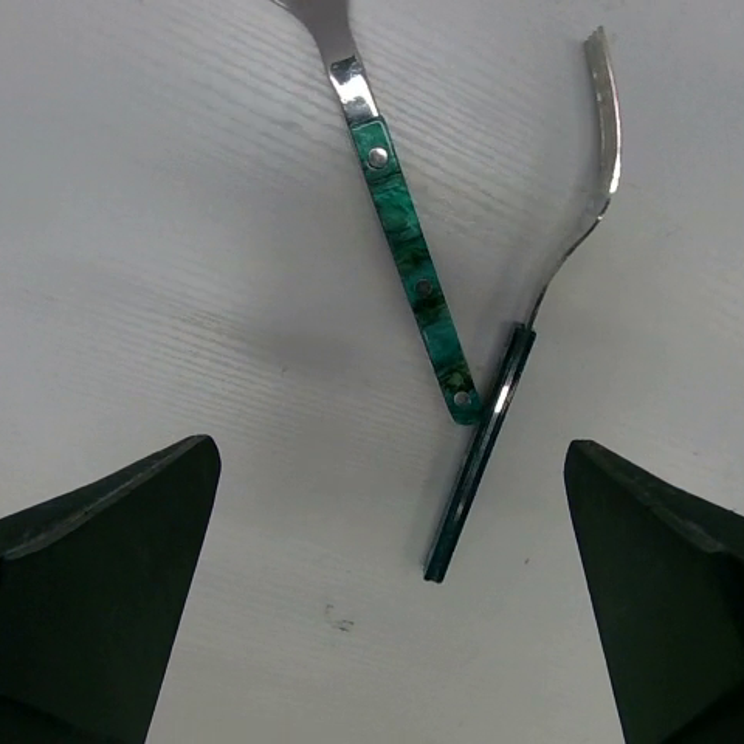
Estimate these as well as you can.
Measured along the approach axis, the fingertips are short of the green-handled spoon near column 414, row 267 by 8.3 cm.
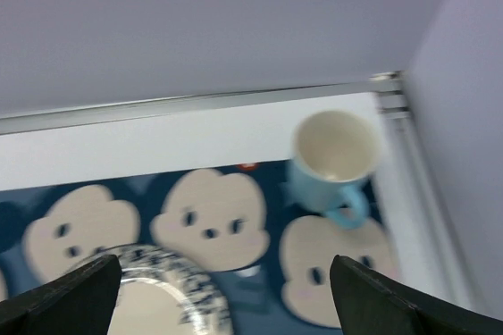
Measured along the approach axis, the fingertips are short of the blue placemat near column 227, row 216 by 19.1 cm.
